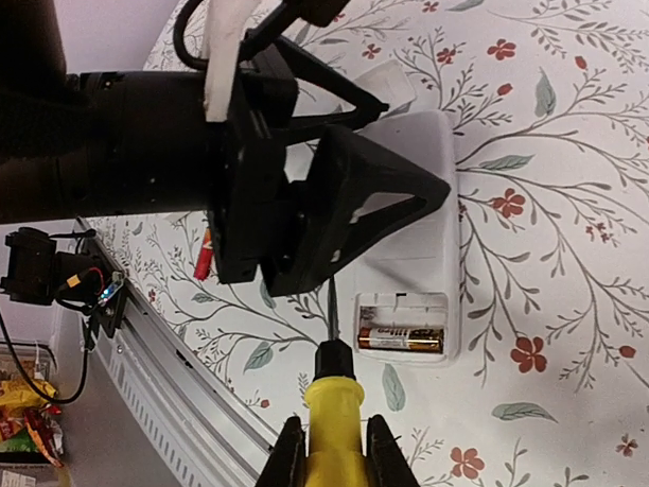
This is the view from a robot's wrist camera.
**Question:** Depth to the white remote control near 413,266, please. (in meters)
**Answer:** Approx. 0.168 meters.

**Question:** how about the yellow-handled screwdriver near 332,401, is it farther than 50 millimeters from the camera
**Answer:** Yes.

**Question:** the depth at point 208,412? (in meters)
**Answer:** Approx. 0.258 meters.

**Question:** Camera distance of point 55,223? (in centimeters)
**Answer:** Approx. 53.3 centimeters.

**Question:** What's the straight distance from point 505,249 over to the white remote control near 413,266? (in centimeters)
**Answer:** Approx. 4.7 centimeters.

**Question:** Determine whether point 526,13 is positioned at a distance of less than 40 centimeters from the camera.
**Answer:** Yes.

